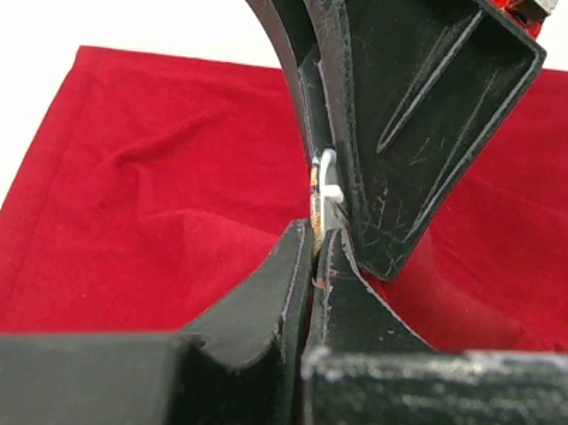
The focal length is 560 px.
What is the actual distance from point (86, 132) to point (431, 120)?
415 millimetres

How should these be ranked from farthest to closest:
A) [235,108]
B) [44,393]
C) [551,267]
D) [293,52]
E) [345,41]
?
[235,108] > [551,267] > [293,52] > [345,41] > [44,393]

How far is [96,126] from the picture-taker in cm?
51.1

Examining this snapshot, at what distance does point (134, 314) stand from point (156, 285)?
25 mm

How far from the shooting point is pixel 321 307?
0.299ft

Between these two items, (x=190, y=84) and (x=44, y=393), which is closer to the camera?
(x=44, y=393)

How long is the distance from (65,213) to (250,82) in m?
0.199

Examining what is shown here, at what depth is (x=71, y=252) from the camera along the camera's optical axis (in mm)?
444

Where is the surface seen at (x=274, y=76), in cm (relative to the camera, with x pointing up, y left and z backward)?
(13.0, 0.8, -52.7)

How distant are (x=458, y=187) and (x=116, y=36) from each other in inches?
14.89

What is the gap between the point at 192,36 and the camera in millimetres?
569

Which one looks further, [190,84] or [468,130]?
[190,84]

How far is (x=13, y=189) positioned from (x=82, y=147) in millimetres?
64

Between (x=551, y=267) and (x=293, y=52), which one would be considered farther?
(x=551, y=267)

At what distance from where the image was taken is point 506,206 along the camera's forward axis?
0.422 metres

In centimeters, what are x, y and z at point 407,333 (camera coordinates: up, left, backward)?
(-1.7, -1.8, -7.9)

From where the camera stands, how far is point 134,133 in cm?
50.3

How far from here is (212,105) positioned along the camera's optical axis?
0.514 m

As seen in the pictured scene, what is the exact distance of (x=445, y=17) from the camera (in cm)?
15.0

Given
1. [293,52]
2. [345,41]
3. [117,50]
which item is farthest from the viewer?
[117,50]

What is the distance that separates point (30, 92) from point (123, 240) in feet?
0.661

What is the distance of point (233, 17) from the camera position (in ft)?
1.903

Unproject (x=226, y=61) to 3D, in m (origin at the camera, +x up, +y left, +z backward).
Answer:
(0.148, 0.055, -0.543)
